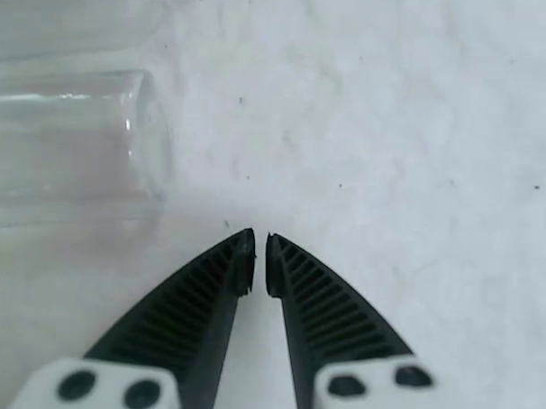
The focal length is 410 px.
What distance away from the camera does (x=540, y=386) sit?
0.151 metres

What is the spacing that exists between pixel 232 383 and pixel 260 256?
46mm

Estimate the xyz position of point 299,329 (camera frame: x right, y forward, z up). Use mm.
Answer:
(6, 95, -29)

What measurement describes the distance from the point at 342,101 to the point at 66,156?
0.332 feet

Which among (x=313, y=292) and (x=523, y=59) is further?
(x=523, y=59)

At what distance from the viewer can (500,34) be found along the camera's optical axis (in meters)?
0.155

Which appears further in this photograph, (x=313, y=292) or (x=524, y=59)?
(x=524, y=59)

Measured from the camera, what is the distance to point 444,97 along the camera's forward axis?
15.4 centimetres

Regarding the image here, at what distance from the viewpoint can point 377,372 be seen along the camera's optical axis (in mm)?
78

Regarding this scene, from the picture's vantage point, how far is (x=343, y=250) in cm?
14.9

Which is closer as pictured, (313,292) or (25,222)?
(313,292)

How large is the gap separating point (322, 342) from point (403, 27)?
121mm

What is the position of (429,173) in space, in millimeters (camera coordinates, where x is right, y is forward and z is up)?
(59, 152, 12)

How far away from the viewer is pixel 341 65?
0.152 m

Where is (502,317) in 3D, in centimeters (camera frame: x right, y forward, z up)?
(8.5, 15.1, -4.2)

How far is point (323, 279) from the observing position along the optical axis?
0.111 m

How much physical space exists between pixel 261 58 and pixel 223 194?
5.3cm

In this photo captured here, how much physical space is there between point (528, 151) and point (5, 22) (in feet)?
0.655

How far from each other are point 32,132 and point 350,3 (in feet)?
0.406

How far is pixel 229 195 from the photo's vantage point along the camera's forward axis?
0.490 feet

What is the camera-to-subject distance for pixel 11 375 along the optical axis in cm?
14.5
